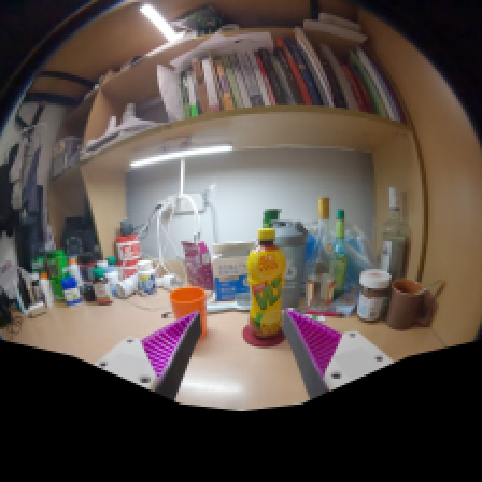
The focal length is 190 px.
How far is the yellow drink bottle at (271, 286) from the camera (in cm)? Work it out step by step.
Actual span: about 5.7 cm
Opposite edges: (251, 285), (283, 287)
Span in the image = sqrt((283 - 251)^2 + (287 - 285)^2) = 32 px
Distance from the camera = focal length * actual span / span in the image = 190 * 5.7 / 32 = 33.8 cm
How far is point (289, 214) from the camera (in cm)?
71.0
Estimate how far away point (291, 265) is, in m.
0.422
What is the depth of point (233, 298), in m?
0.513
